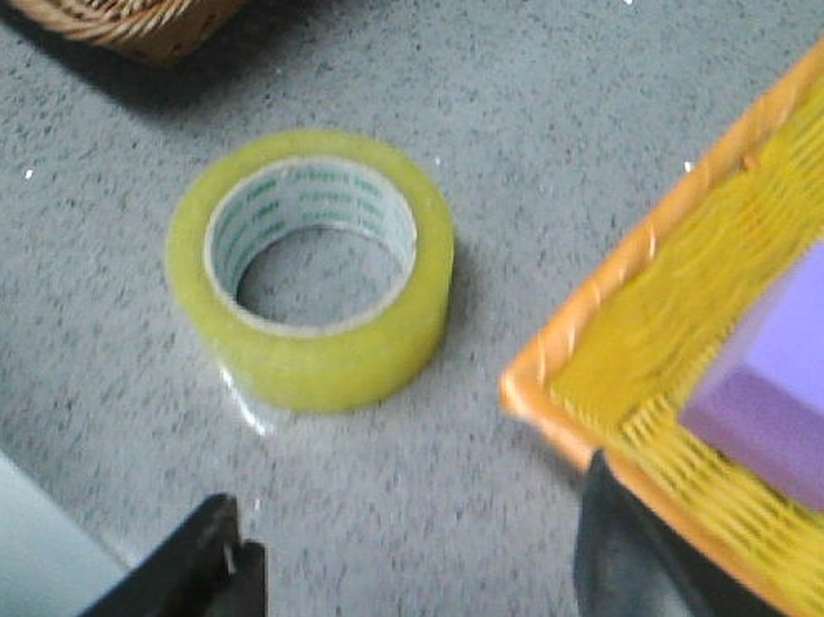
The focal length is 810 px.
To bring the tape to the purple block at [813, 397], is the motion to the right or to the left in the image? right
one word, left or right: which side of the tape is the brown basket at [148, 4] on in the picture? left
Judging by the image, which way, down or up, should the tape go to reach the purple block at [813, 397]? down
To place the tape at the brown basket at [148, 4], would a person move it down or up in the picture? up
